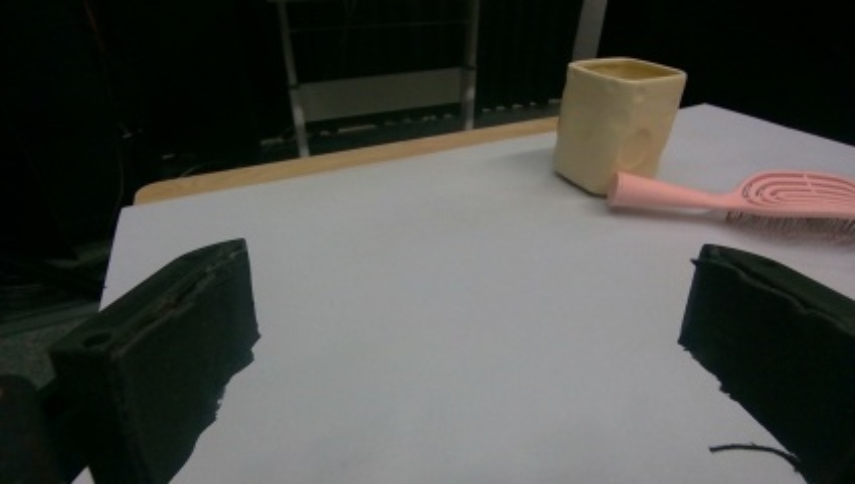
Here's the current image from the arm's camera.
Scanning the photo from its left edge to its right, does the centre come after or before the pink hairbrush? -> before
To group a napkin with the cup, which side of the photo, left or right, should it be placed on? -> right
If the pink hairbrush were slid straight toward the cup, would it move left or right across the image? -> left
